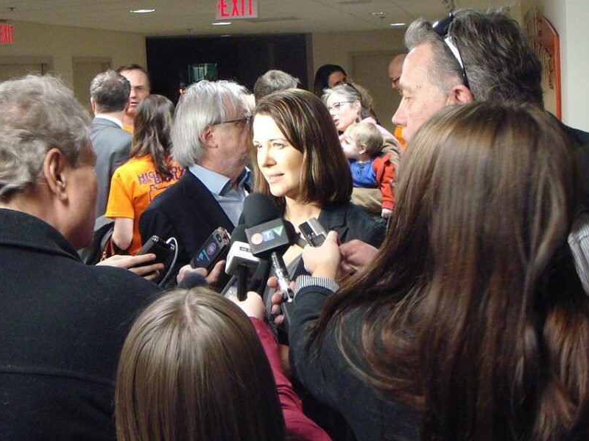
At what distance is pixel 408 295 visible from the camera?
111 centimetres

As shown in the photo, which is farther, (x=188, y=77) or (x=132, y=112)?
(x=188, y=77)

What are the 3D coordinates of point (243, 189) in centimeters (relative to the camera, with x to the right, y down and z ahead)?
(-18, -11, 287)

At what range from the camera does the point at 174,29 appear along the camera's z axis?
14.6 meters

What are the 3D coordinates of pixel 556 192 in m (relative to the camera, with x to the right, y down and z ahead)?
(0.33, -0.04, 1.03)

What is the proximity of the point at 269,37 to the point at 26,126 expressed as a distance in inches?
626

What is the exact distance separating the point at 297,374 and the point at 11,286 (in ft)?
1.47

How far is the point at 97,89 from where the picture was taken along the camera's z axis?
4.30 meters

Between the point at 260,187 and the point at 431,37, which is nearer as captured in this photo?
the point at 431,37

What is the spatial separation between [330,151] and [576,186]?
1.26 m

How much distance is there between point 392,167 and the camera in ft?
14.8

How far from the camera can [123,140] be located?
4.00m

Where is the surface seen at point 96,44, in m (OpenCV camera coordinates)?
(-3.33, -2.97, 13.79)

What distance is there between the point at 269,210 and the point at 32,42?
11272 mm

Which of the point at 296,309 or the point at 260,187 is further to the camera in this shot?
the point at 260,187

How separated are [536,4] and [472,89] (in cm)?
388

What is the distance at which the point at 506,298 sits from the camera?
1.02 metres

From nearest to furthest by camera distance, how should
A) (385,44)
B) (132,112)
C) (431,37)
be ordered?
(431,37) < (132,112) < (385,44)

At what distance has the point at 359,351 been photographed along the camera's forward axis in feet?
3.61

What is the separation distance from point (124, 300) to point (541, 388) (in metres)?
0.63

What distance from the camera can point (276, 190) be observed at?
2.26 m

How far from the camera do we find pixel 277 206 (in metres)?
2.35

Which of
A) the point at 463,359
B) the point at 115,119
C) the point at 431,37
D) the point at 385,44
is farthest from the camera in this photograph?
the point at 385,44
